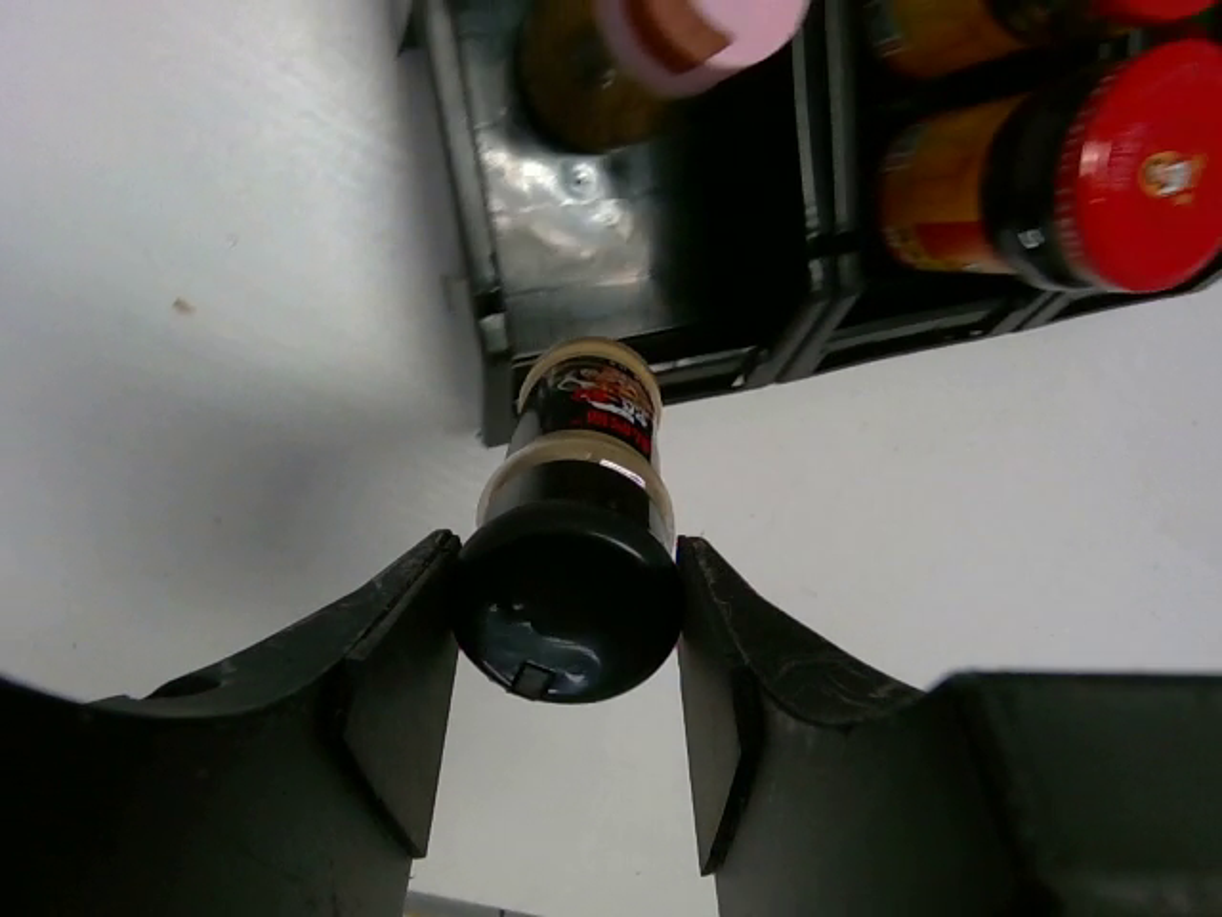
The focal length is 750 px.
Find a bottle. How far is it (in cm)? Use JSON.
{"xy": [1079, 182], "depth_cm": 20.3}
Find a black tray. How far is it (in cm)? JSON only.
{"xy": [701, 247], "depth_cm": 31.4}
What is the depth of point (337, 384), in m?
0.285
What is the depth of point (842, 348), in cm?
30.4
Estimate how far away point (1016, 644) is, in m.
0.432
